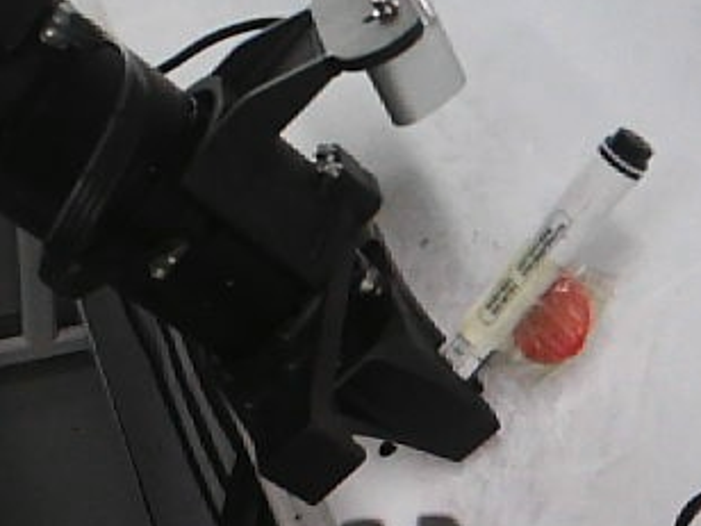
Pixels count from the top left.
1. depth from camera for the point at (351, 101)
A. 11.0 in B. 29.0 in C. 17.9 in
C
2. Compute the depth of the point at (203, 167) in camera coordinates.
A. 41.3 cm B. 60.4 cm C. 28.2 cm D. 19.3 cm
C
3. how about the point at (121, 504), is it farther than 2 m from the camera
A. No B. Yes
A
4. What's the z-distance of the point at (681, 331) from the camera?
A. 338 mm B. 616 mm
A
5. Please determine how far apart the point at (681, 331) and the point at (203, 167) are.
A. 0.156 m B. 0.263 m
A
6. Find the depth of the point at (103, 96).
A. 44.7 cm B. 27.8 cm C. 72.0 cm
B
